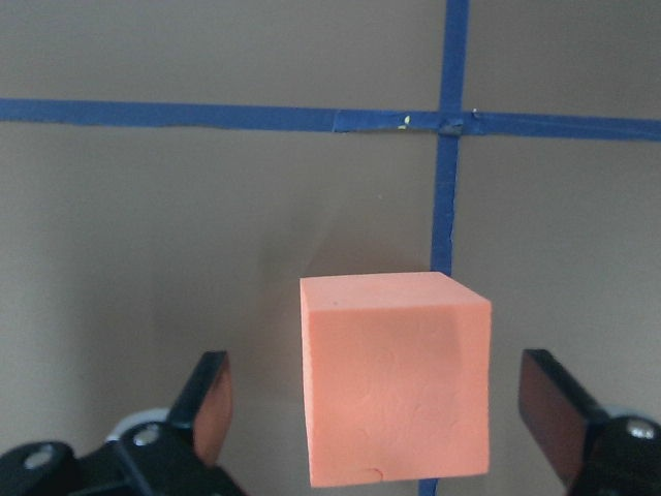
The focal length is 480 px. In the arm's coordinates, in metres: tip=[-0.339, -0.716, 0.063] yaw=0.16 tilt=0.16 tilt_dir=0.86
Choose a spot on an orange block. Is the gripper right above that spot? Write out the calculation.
Orange block: at (396, 343)
Where the gripper would land: (373, 363)
Error right in the picture ~ 0.007 m
Error up in the picture ~ 0.007 m
Picture right, in the arm's axes = (cos(yaw), sin(yaw)) = (cos(0.16), sin(0.16)) = (0.987, 0.159)
Picture up, in the arm's axes = (-sin(yaw), cos(yaw)) = (-0.159, 0.987)
Move = error right * picture right + error up * picture up = 0.007 * (0.987, 0.159) + 0.007 * (-0.159, 0.987) = (0.006, 0.008) m
Target = tip + move = (-0.339, -0.716) + (0.006, 0.008) = (-0.333, -0.708) m
Distance to move = sqrt(0.006**2 + 0.008**2) = 0.010 m
Lined up (within 0.02 m)? 0.010 < 0.02, so yes
